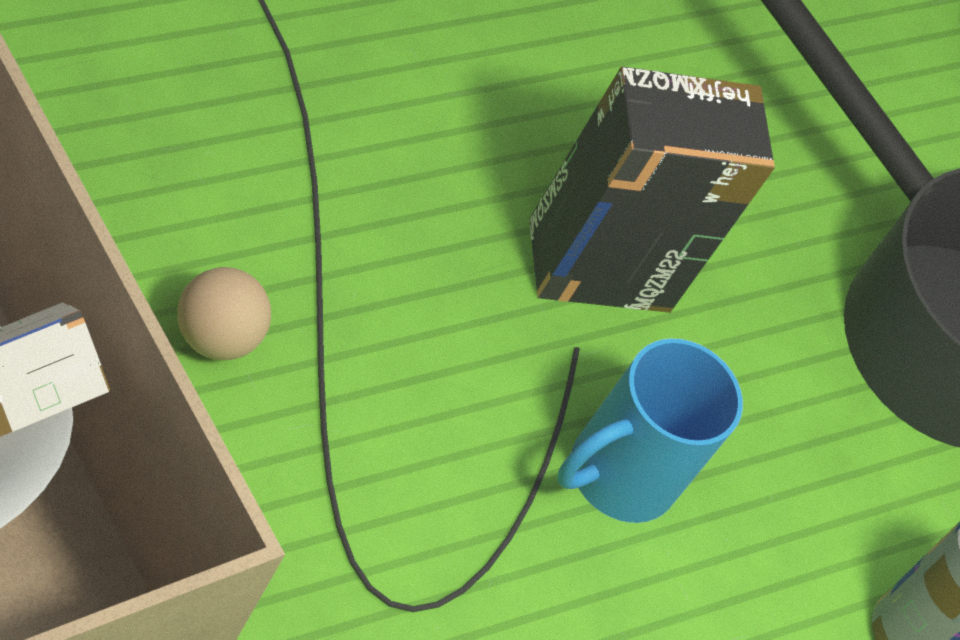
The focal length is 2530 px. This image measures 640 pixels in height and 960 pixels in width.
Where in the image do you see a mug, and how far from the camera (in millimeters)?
(643,454), 1523 millimeters

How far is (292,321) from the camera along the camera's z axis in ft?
5.20

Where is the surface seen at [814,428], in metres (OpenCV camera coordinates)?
(0.221, 0.072, 1.671)

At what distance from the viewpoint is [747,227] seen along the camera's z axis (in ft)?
5.72

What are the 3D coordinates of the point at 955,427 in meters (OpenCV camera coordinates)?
(0.316, 0.071, 1.682)

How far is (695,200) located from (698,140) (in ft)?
0.16

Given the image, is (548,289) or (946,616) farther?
(548,289)

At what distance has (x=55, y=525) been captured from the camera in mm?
1455

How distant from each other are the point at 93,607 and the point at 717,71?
64.0 centimetres

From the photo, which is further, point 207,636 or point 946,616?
point 946,616

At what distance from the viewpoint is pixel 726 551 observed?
1597 mm

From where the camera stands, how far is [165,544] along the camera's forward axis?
55.54 inches

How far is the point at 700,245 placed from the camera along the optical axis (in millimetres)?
1614

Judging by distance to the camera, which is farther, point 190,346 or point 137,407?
point 190,346

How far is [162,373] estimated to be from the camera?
4.416 feet

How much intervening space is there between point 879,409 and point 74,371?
1.993 ft

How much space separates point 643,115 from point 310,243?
23.7 centimetres

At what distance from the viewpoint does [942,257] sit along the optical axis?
1.78 metres
